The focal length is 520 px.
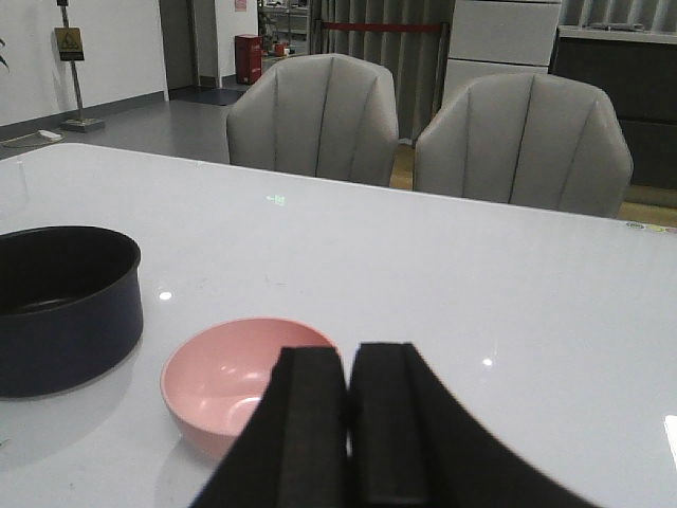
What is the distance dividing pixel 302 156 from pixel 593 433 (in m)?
1.138

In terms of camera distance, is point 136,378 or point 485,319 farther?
point 485,319

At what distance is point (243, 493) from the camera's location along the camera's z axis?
69mm

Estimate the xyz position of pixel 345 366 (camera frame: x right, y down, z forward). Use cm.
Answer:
(0.9, 11.6, 48.7)

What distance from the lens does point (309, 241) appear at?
0.736m

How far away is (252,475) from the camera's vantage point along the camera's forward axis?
0.073 m

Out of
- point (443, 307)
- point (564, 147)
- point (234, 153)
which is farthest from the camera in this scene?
point (234, 153)

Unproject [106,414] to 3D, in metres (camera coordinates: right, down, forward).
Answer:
(-0.185, 0.139, 0.425)

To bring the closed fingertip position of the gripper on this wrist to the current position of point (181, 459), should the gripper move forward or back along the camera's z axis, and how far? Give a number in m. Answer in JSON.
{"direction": "forward", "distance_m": 0.271}

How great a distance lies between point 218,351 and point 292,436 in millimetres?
369

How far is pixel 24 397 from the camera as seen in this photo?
436mm

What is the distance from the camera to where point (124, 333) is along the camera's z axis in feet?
1.549

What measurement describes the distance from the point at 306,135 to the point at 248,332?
41.61 inches

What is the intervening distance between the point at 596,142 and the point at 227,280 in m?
0.909

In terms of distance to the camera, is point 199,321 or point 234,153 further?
point 234,153

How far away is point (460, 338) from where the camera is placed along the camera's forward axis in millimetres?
540

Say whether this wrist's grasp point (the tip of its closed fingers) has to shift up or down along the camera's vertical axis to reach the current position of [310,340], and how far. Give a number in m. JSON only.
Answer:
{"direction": "down", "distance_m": 0.050}

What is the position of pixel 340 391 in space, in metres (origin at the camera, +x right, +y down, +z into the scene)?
(0.001, 0.026, 0.092)

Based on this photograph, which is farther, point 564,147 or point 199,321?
point 564,147

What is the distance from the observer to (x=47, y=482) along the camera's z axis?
14.37 inches

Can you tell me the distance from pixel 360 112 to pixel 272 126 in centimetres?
24.7

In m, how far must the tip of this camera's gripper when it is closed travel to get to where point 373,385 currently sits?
0.025

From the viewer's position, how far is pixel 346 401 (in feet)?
0.302

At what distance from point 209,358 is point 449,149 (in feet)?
3.120

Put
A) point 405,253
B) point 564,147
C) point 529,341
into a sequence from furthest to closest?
1. point 564,147
2. point 405,253
3. point 529,341

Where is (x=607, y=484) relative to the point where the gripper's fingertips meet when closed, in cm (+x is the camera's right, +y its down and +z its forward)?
(19.6, 14.5, 26.7)

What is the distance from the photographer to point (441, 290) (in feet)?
2.053
